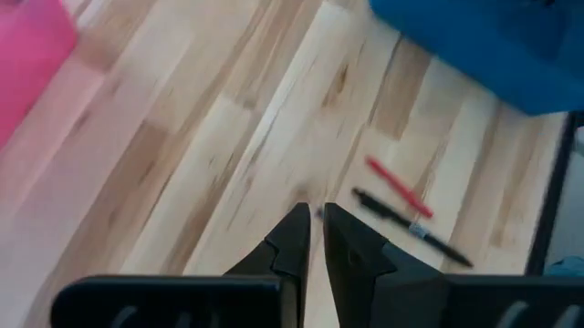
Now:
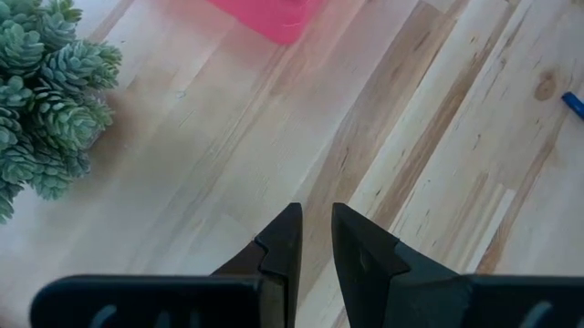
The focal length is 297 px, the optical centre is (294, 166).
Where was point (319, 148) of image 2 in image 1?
out of view
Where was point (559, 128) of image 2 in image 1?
[317, 249]
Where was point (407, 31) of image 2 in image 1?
[128, 162]
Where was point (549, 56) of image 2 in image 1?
[302, 168]
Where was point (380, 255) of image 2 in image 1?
on the gripper
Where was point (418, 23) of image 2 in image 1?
[142, 150]
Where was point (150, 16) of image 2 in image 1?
out of view
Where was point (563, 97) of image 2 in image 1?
[318, 214]
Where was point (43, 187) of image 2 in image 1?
out of view
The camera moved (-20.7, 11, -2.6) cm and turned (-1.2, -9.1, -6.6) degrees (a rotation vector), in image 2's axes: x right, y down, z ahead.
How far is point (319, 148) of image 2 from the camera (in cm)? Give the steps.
Same point in image 1: out of view, so can't triangulate
Depth by eye ~ 27.1 cm
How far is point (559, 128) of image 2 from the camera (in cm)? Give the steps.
Same point in image 1: (317, 249)
Lens distortion: small
Corrected for the turn = (317, 249) rotated by (1.2, 9.1, 6.6) degrees = (355, 249)
Disparity in x = 355 - 559 = -204 px
Pixels from centre = 355 - 294 = 61 px
Depth = (focal length * move right - pixels from centre * move ahead) / disparity = (297 * (-20.7) - 61 * (-2.6)) / (-204) = (-6147.9 - (-158.6)) / (-204) = -5989.3 / (-204) = 29.4 cm
